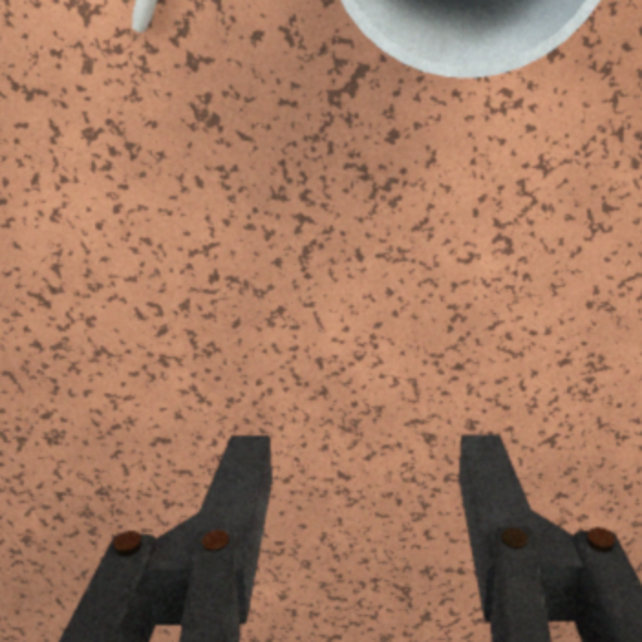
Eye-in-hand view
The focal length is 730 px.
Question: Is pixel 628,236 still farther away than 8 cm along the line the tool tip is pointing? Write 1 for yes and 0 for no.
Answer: 1

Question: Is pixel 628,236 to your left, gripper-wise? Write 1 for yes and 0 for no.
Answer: 0

